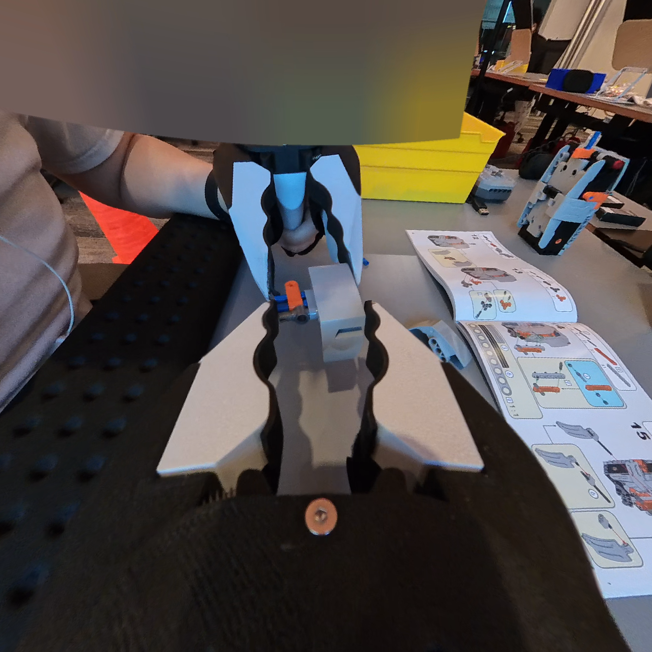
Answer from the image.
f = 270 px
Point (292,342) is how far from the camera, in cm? 23.4 cm, roughly.
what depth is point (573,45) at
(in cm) Estimated at 493.0 cm.
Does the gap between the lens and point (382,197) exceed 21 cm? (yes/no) Yes
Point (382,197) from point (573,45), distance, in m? About 7.908 m apart.
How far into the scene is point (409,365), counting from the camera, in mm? Estimated at 91 mm.
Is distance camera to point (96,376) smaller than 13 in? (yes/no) Yes
